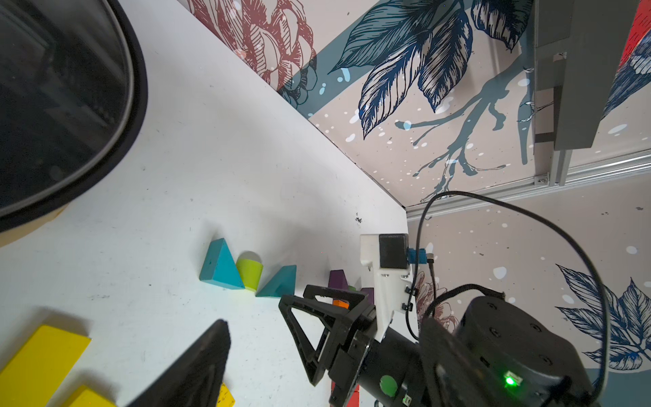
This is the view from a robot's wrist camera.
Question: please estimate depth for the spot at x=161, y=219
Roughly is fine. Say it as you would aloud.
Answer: Two hundred twenty-nine millimetres

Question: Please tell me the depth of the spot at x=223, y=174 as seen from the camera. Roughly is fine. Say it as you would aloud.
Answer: Two hundred ninety-five millimetres

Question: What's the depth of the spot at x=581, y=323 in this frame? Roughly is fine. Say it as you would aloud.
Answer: Five hundred sixteen millimetres

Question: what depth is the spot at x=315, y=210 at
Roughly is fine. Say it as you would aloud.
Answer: Four hundred twenty-seven millimetres

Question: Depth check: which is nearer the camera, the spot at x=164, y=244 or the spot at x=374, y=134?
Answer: The spot at x=164, y=244

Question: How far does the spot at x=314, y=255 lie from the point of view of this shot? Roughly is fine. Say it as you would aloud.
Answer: Three hundred ninety-six millimetres

